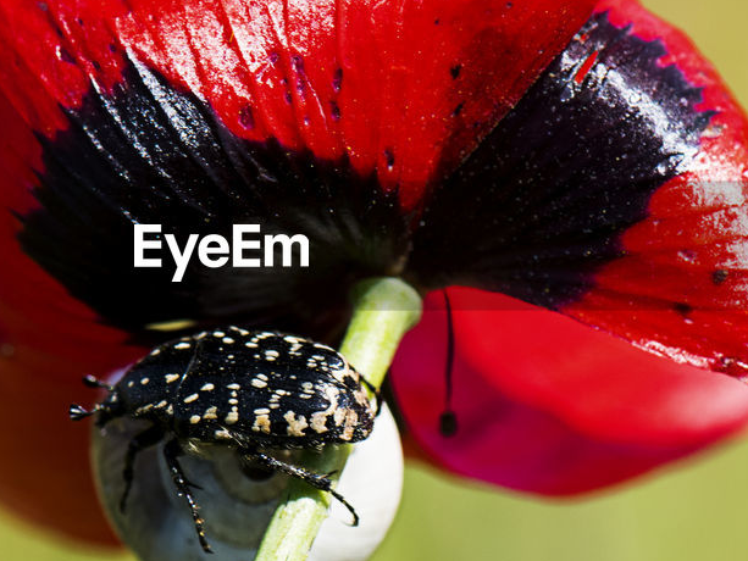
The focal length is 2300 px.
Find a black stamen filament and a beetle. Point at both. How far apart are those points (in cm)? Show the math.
Black stamen filament: at (448, 367), depth ≈ 10.1 cm
Beetle: at (238, 405), depth ≈ 8.8 cm
Difference across the image ≈ 0.9 cm
Depth difference = 10.1 - 8.8 = 1.3 cm
Distance = sqrt(difference across the image^2 + depth difference^2) = sqrt(0.9^2 + 1.3^2) = 1.6 cm
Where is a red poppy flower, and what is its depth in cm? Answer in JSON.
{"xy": [248, 89], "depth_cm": 8.9}
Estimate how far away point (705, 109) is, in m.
0.09
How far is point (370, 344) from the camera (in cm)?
9.2
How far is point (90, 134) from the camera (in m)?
0.09
